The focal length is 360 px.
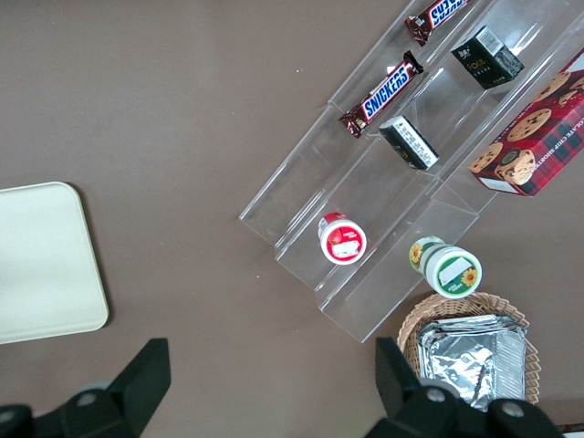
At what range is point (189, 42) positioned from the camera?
1.789 feet

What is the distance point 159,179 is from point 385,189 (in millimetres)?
366

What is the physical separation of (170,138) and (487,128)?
44.9 centimetres

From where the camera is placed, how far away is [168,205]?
58.9cm

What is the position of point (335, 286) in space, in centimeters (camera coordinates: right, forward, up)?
(5.4, 51.8, -10.1)

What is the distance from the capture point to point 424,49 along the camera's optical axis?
0.536 metres

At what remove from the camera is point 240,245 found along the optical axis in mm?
605

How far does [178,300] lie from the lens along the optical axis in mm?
618

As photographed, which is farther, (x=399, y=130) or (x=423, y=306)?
(x=423, y=306)

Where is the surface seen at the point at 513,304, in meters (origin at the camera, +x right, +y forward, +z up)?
(0.376, 0.636, -0.154)

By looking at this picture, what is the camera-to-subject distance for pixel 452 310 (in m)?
0.618

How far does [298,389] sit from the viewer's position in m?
0.654

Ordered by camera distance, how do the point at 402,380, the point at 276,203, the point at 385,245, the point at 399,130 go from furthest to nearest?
the point at 276,203 → the point at 385,245 → the point at 399,130 → the point at 402,380

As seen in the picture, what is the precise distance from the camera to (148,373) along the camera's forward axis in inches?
4.78

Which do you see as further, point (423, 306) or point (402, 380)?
point (423, 306)

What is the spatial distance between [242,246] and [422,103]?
36.7cm

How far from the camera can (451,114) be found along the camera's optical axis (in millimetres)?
572

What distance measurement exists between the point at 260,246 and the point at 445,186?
0.990 feet

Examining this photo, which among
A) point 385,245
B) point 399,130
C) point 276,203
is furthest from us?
point 276,203

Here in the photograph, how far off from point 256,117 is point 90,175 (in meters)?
0.279

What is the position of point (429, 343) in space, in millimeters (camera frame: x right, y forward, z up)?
(211, 584, -205)

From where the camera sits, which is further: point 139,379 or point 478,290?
point 478,290

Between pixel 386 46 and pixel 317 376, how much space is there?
1.850 ft
